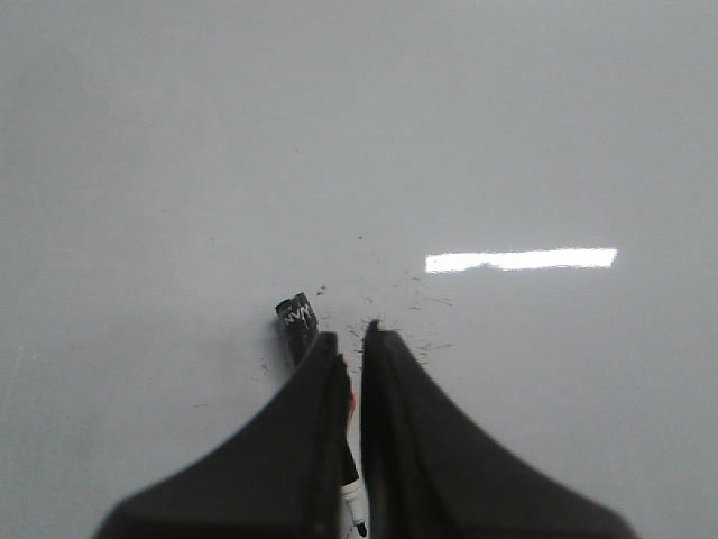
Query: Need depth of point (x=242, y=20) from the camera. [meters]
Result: 0.363 m.
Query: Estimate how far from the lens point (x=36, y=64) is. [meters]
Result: 0.369 m.
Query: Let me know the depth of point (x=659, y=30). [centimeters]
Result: 34.6 cm.
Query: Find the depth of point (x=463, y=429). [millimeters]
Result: 81 mm.
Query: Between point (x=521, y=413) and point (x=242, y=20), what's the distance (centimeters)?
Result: 30.3 cm.
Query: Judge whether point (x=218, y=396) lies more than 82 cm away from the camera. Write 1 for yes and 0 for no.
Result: 0
